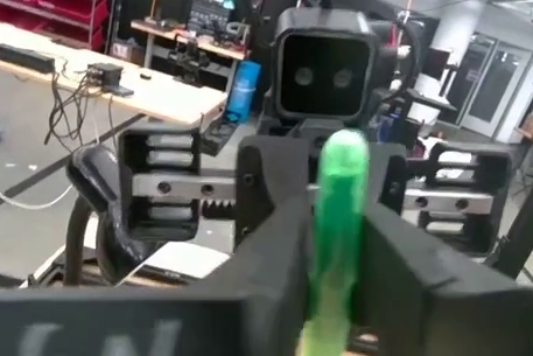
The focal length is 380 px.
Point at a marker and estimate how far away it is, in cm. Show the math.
Location: (337, 229)
Edge pixels: (313, 240), (359, 245)
Size in the image = √((359 - 313)² + (245 - 240)²) = 46 px
True size ≈ 1.1 cm
Distance from the camera = focal length · true size / size in the image = 380 · 1.1 / 46 = 9.1 cm
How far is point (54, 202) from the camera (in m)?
2.159
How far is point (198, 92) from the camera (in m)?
2.236
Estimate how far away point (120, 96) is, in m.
1.781
